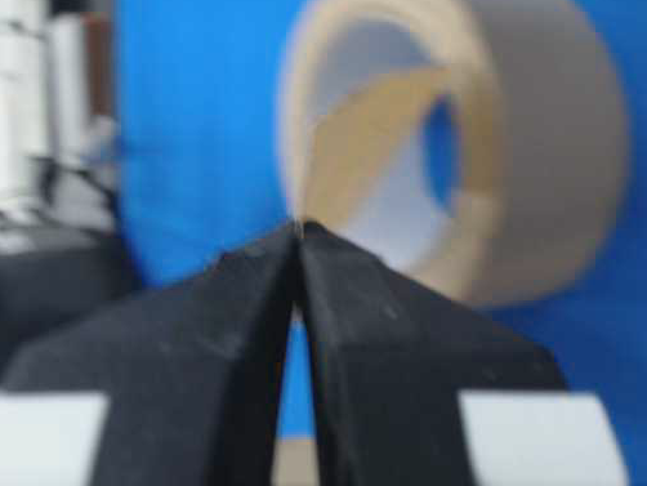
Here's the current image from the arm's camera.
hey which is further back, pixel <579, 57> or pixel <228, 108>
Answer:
My answer is pixel <228, 108>.
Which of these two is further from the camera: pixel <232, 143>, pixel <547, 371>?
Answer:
That would be pixel <232, 143>.
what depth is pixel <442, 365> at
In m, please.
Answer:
0.073 m or so.
